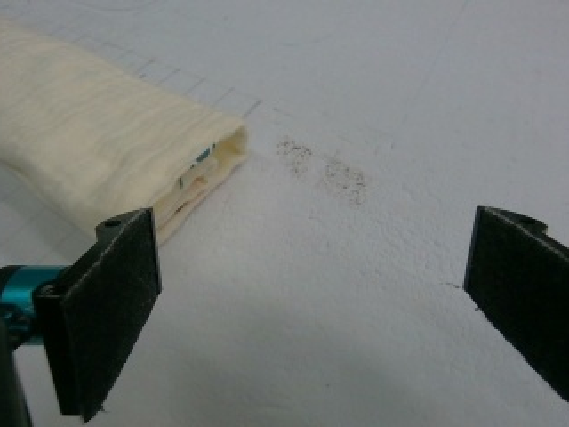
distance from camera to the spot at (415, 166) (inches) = 7.5
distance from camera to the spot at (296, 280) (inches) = 5.8
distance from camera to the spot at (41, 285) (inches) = 2.5
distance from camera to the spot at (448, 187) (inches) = 7.2
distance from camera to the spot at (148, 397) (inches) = 4.7
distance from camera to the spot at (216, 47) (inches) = 9.8
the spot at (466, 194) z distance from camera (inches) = 7.1
